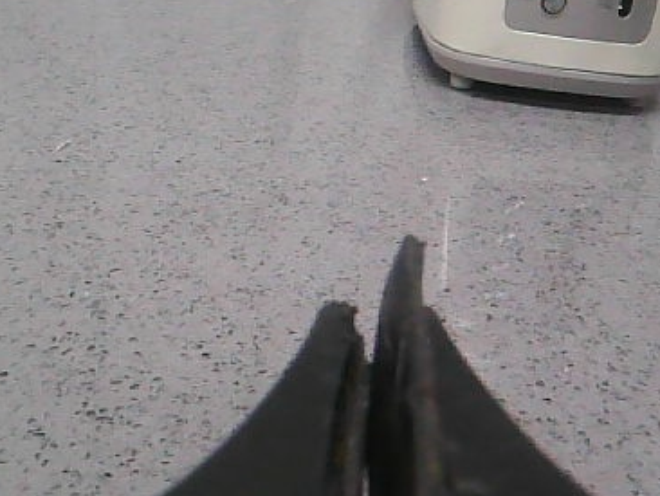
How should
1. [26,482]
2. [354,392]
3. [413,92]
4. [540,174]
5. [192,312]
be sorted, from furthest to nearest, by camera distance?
[413,92] > [540,174] > [192,312] > [26,482] > [354,392]

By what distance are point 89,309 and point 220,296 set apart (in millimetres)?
41

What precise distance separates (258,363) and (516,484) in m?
0.192

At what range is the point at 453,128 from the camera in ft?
1.502

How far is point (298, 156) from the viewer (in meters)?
0.406

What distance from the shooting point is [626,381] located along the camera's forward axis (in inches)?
10.79

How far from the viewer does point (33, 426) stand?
0.774 feet

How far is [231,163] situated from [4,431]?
0.602 feet

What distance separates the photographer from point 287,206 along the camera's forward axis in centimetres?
35.8

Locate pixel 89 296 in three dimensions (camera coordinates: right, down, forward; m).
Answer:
(-0.076, 0.015, 0.290)

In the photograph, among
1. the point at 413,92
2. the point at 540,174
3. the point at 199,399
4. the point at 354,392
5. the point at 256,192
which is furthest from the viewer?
the point at 413,92

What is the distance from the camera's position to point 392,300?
12.9 centimetres

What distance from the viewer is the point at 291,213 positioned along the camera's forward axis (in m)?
0.354

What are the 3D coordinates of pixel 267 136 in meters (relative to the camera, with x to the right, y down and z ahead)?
(-0.030, -0.054, 0.425)

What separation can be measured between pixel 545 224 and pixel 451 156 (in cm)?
7.4

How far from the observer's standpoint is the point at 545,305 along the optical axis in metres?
0.309

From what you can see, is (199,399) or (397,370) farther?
(199,399)

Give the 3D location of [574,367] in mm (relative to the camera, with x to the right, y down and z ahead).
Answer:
(77, 37, 278)

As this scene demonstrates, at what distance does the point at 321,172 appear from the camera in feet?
1.286

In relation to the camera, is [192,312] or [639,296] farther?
[639,296]

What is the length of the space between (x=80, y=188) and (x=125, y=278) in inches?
2.82

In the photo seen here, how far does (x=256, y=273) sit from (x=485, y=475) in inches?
9.27
